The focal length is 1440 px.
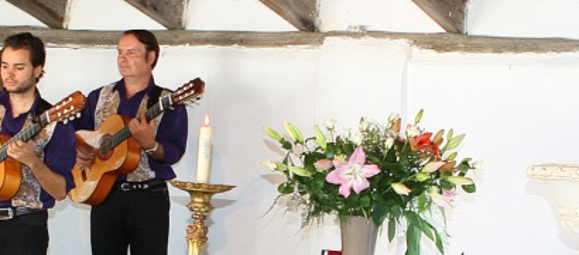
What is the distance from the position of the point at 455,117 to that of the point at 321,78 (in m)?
0.62

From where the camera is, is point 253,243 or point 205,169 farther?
point 253,243

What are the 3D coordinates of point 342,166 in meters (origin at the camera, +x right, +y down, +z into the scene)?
(0.15, 0.11, 4.02)

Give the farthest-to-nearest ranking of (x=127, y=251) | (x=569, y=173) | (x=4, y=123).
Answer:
(x=127, y=251) > (x=4, y=123) > (x=569, y=173)

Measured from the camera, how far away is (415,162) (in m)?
4.09

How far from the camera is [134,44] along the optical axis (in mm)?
5603

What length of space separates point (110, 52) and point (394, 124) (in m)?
2.81

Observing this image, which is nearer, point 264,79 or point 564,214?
point 564,214

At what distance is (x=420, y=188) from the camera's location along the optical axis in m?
4.08

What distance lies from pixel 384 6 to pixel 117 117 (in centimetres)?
129

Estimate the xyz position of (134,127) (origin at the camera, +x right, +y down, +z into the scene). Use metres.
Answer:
(-0.58, 0.00, 5.39)

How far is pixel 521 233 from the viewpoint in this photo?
18.7 feet

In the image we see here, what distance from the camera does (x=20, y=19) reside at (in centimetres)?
703

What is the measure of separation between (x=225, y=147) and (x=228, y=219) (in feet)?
1.05

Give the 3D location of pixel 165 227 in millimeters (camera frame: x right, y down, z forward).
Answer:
(-487, 395, 5653)

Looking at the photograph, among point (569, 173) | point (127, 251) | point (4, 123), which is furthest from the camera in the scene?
point (127, 251)

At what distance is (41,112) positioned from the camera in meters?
4.91

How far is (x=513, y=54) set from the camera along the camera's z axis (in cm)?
575

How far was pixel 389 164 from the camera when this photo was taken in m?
4.06

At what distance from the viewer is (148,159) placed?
5.59 metres

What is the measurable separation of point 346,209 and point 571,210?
0.67 metres

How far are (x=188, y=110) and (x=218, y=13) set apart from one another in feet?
1.51

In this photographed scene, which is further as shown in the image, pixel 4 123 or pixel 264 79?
pixel 264 79
